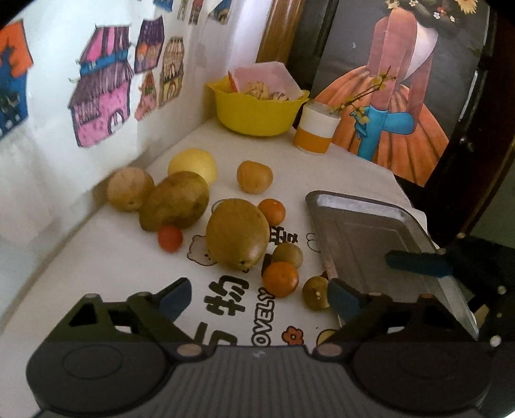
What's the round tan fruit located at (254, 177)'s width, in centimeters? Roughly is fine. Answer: approx. 5 cm
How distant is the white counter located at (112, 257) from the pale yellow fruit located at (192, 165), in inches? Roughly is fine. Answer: approx. 5 in
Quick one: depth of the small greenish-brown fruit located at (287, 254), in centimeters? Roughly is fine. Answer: approx. 21 cm
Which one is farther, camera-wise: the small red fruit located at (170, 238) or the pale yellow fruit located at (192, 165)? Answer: the pale yellow fruit
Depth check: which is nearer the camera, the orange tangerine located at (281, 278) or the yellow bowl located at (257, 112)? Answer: the orange tangerine
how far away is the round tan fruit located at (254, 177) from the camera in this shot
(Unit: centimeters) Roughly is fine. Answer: approx. 29 cm
